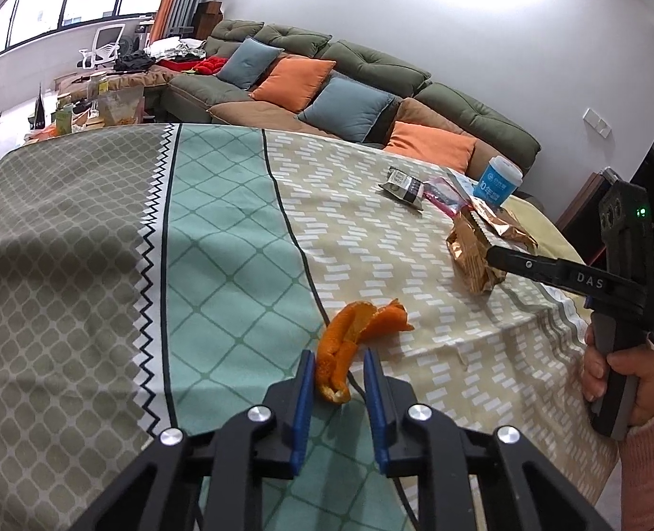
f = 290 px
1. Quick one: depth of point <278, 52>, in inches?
Approximately 64.8 in
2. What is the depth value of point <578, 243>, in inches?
Approximately 42.6 in
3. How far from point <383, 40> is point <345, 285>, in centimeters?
Approximately 206.6 cm
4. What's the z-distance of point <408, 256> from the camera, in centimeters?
Approximately 22.3 cm
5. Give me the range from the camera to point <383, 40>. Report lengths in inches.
Approximately 59.3 in
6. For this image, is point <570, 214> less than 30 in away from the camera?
Nope
